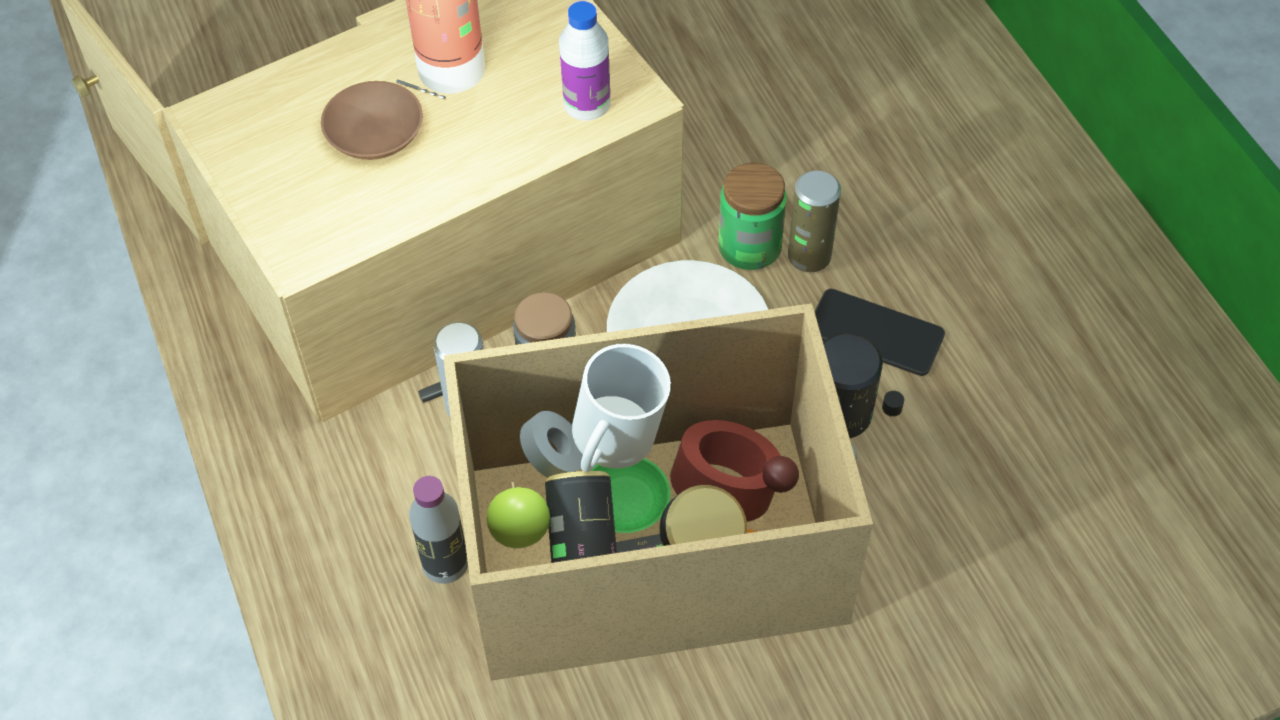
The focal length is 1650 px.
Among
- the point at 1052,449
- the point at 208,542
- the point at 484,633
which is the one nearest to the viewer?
the point at 484,633

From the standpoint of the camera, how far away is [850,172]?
2.076 meters

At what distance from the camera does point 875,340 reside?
6.302 feet

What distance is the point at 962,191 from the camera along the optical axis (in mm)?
2057

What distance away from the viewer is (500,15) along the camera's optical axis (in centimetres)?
190.2

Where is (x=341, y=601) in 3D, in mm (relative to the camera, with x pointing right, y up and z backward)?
(-317, -257, -1748)

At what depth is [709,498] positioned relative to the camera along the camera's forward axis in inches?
65.28

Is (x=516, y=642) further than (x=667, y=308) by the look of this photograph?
No

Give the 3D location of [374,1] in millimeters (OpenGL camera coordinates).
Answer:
(-364, 491, -2255)

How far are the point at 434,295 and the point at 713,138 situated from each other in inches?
19.08

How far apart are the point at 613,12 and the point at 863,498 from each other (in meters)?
0.942

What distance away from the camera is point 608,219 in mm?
1894

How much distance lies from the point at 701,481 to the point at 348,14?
914mm

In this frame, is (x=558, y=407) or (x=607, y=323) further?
(x=607, y=323)

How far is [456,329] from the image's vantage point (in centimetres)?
178.1

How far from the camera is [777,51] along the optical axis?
2195 mm

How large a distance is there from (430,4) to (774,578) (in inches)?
27.28

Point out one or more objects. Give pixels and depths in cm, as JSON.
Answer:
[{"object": "can", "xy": [701, 516], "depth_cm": 165.1}]
